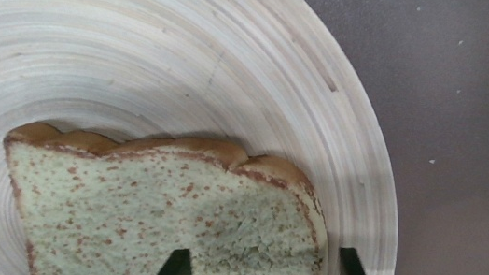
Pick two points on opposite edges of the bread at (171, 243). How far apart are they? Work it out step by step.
Physical span: about 13.9 cm
Opposite edges: (24, 229), (324, 258)
Span in pixels = sqrt((324 - 24)^2 + (258 - 229)^2) = 301 px
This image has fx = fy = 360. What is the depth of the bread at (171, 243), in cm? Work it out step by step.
Distance = focal length * physical span / span in pixels = 360 * 13.9 / 301 = 16.6 cm
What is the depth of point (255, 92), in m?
0.153
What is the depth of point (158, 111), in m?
0.170
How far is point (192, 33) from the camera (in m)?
0.147
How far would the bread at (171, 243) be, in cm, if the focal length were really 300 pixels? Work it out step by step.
Distance = focal length * physical span / span in pixels = 300 * 13.9 / 301 = 13.9 cm
